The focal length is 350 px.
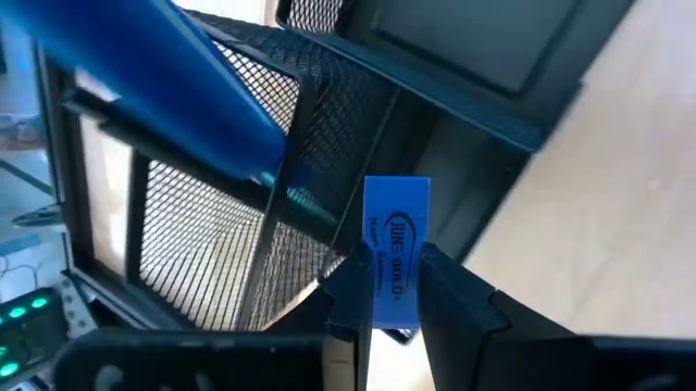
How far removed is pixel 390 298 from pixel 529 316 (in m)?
0.04

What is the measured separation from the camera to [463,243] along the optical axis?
0.17m

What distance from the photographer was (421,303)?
0.08 metres

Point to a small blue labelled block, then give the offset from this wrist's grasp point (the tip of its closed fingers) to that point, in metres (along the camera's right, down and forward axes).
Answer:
(396, 217), offset (0.002, -0.014, -0.016)

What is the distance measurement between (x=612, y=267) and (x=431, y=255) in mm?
106

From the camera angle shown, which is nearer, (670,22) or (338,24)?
(670,22)

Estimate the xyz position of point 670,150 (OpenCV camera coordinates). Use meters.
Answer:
(0.119, -0.018, 0.130)

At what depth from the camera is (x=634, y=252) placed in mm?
143

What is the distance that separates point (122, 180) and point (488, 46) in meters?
0.28

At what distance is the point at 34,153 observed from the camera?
30.9 centimetres

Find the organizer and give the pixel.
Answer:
(250, 217)

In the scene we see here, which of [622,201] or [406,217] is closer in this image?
[406,217]

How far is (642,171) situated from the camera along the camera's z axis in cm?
13.5

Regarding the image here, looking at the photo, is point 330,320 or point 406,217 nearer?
point 330,320

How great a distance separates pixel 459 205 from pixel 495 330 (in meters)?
0.12

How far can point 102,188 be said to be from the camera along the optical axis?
0.30 m

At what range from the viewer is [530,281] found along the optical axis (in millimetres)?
163

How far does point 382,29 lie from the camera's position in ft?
0.55

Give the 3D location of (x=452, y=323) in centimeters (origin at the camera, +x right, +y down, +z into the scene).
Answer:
(1.9, 2.3, 6.5)
